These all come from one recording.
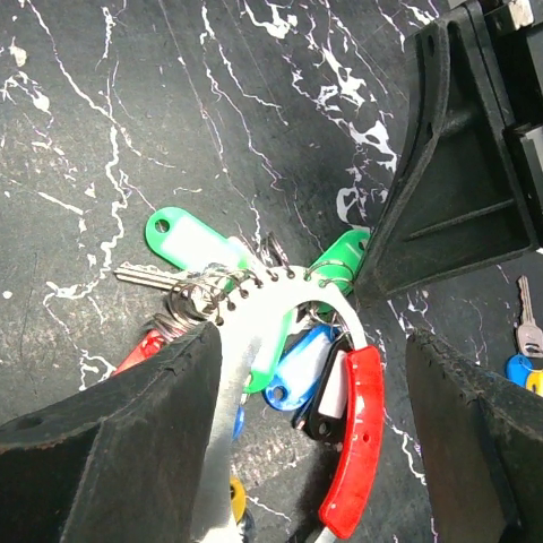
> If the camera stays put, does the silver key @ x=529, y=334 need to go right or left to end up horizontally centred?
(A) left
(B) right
A
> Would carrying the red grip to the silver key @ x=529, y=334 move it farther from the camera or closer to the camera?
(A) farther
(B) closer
A
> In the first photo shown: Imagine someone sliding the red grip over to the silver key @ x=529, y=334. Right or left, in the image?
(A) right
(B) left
A
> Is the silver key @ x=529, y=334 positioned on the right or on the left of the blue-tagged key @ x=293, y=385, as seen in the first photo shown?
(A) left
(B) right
B
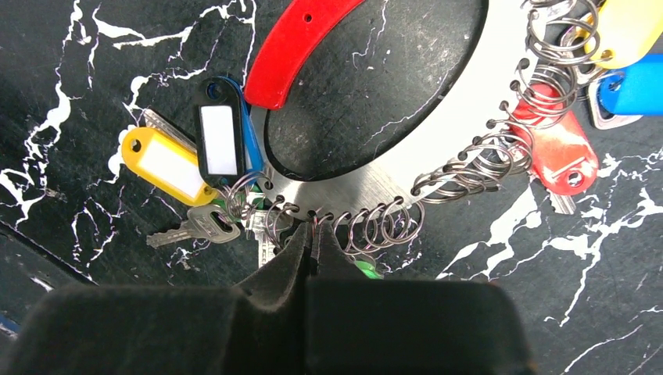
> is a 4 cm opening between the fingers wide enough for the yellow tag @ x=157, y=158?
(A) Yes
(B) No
A
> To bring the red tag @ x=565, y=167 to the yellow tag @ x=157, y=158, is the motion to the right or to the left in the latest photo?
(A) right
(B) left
B
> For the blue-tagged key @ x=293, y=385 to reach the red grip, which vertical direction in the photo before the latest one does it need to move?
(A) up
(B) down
B
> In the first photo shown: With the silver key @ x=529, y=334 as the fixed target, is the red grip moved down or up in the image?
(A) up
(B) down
A
